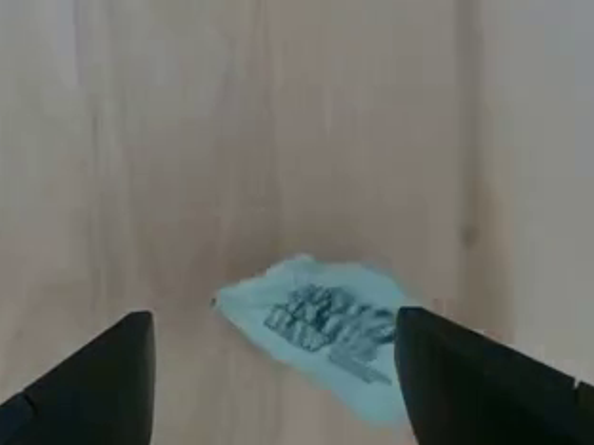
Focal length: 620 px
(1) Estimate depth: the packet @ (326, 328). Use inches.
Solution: It's about 6.0 inches away.
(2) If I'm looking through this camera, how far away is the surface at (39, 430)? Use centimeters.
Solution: It's about 6.2 centimeters away.
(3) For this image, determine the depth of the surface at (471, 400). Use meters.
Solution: Somewhere near 0.084 meters.
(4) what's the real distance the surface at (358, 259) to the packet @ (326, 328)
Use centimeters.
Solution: About 1.9 centimeters, straight-line.
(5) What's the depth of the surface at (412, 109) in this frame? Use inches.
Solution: Estimated at 6.1 inches.
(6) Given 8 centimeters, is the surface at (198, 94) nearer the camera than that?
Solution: No
